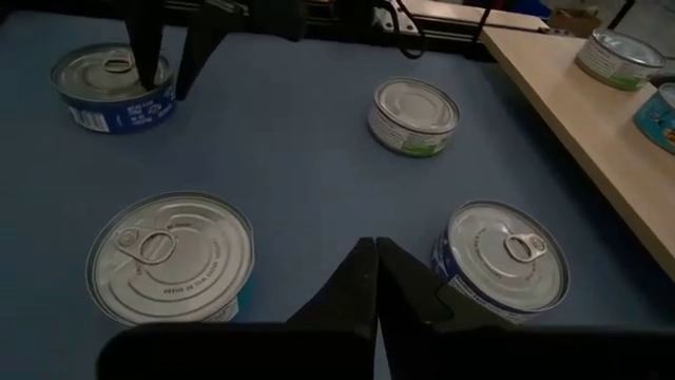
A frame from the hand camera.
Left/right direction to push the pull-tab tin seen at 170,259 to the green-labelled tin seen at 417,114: right.
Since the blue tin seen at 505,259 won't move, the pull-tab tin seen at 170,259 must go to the right in the image to meet it.
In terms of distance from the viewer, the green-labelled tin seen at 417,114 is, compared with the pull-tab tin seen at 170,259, farther.
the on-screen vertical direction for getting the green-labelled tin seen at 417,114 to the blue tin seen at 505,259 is down
